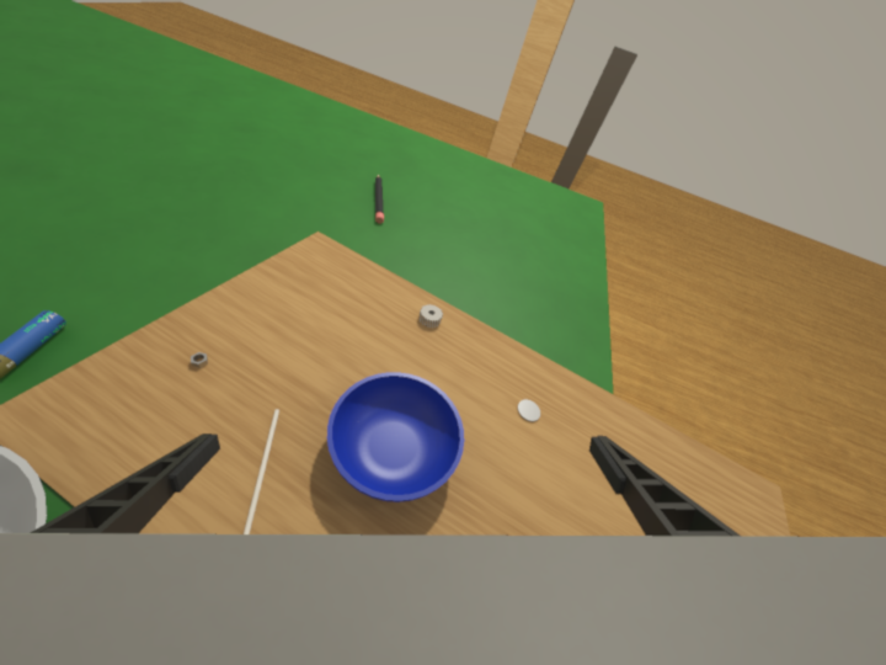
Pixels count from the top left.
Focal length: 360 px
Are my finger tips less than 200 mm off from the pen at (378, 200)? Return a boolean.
false

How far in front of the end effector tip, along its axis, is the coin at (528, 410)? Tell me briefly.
Looks like 176 mm.

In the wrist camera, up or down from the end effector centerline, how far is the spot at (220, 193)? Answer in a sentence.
It's 82 mm up.

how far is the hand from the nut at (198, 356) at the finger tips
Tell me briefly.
Something like 231 mm.

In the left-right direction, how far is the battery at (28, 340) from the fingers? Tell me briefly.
259 mm to the left, approximately.

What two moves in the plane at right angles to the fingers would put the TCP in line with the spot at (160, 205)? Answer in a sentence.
Go 279 mm to the left and 70 mm up.

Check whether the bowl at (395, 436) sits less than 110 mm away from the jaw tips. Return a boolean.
false

